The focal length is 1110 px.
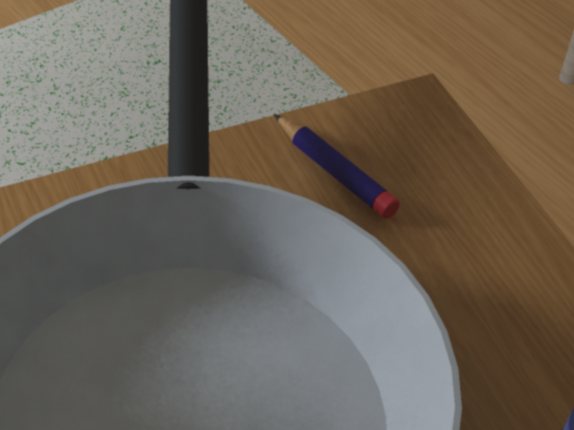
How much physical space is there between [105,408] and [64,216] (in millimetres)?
99

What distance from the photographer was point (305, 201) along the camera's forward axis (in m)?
0.560

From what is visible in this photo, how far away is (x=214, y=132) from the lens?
2.151 ft

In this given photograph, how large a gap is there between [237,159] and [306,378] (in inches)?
6.18

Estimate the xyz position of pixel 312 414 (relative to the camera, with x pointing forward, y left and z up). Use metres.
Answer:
(0.523, -0.012, -0.094)

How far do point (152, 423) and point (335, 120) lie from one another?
237 millimetres

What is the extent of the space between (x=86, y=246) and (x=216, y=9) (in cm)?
24.2

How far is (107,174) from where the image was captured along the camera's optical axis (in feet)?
2.057

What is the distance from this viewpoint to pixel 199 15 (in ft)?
2.058

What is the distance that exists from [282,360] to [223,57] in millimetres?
240

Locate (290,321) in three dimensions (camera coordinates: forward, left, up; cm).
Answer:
(55.9, -0.2, -5.4)

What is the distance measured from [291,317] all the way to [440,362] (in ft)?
0.294

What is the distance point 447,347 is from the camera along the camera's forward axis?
1.652 ft

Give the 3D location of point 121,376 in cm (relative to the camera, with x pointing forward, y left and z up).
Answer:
(53.1, 8.0, -7.8)

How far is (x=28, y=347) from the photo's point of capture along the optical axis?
53.9 cm

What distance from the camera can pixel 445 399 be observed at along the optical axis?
1.610 ft

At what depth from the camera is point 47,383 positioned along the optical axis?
1.724 ft

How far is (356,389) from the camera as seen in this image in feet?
1.753
